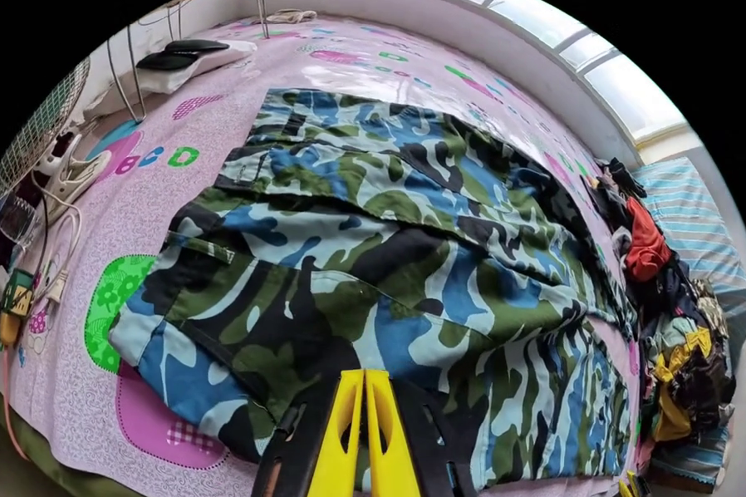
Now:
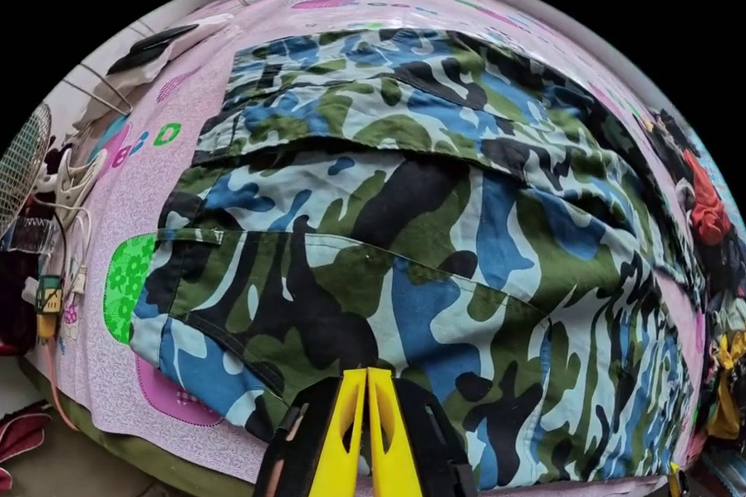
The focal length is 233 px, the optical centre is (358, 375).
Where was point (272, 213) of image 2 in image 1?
[284, 248]
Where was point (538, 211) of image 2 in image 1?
[493, 275]
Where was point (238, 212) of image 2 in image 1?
[252, 239]
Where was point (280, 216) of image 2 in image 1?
[291, 253]
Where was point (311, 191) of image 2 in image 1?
[321, 239]
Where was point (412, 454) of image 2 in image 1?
on the gripper
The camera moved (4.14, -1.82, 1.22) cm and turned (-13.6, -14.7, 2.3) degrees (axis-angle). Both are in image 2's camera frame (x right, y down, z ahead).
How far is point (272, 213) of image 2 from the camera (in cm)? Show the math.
In image 1: (284, 248)
Lens distortion: too large to triangulate
Depth by eye: about 13.7 cm
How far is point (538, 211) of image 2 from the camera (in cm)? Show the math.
In image 1: (493, 275)
Lens distortion: too large to triangulate
Depth by eye: about 12.1 cm
